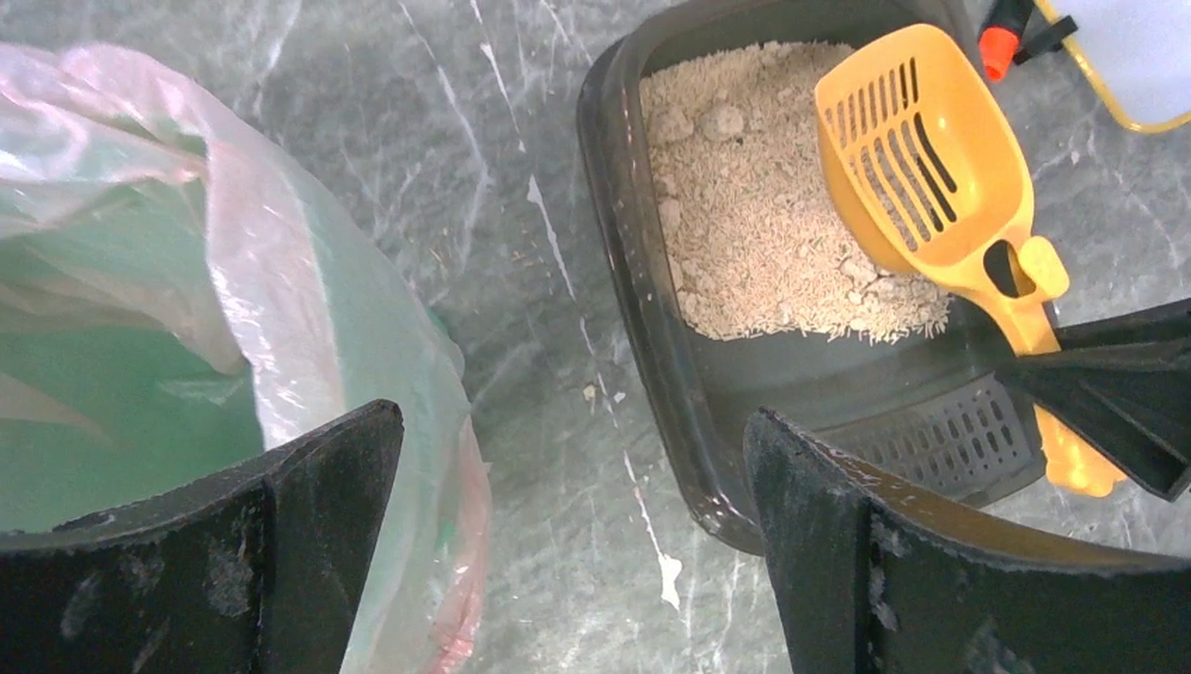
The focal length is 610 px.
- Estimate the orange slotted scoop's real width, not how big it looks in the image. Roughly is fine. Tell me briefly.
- About 88 mm, judging by the image.
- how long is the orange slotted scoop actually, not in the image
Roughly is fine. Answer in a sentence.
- I'd put the orange slotted scoop at 160 mm.
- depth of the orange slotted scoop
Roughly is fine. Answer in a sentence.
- The depth is 311 mm.
